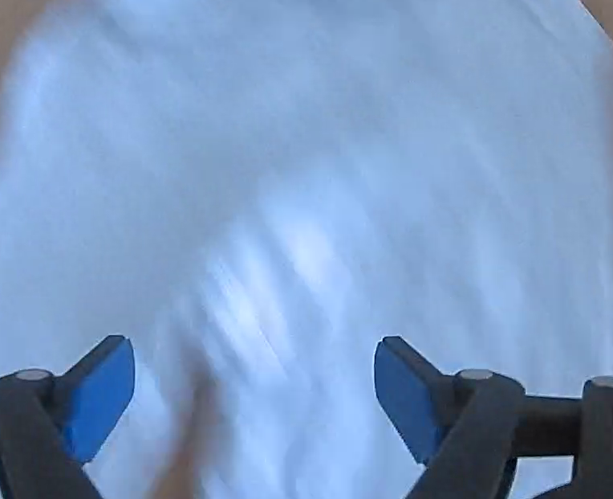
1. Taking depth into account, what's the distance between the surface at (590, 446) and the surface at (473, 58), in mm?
About 201 millimeters.
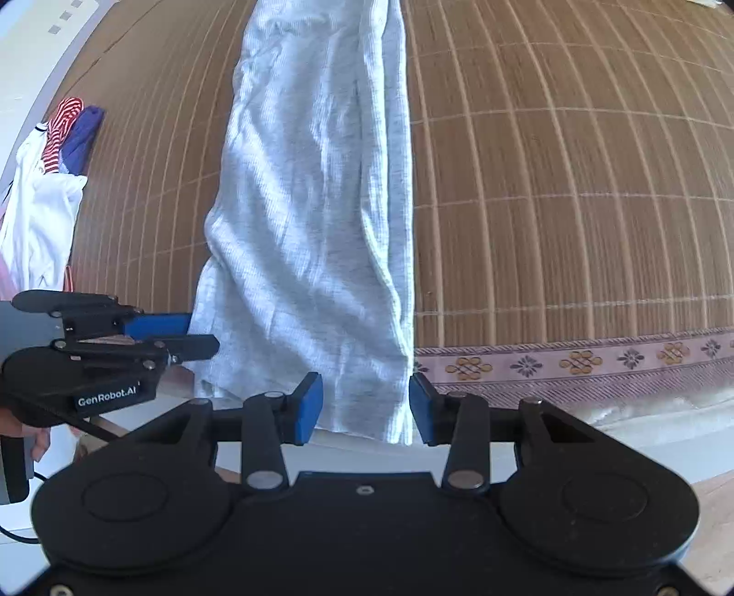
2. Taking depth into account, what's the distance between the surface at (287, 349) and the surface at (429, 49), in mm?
About 225 millimeters.
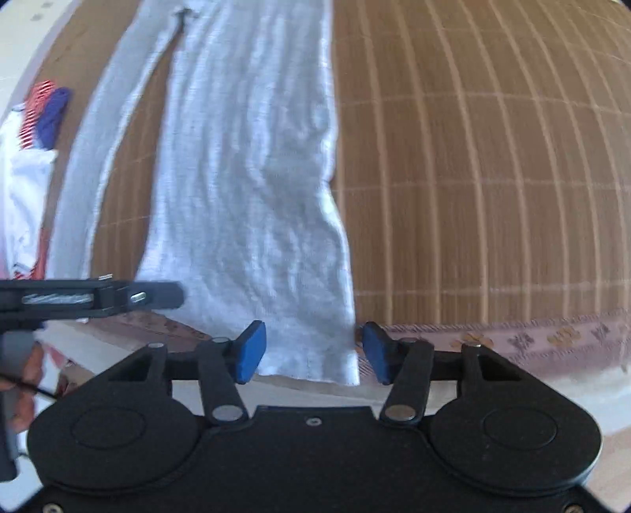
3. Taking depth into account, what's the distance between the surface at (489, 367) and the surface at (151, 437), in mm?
About 91 millimeters.
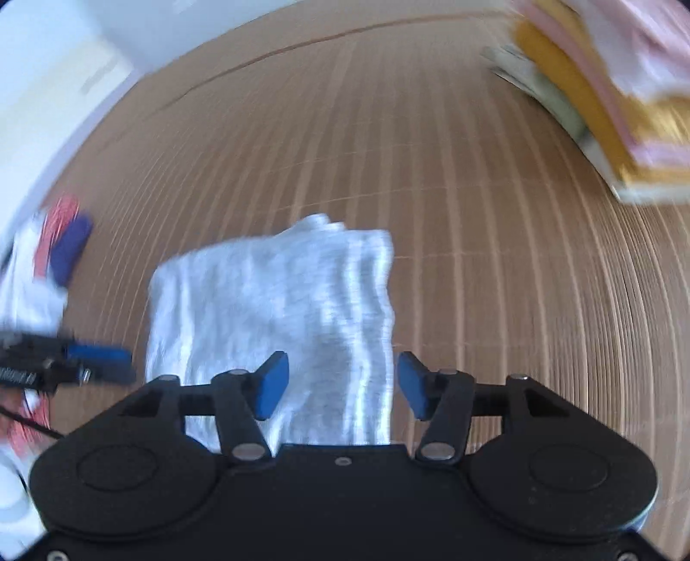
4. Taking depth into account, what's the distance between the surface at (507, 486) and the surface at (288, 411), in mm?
About 156 millimeters.
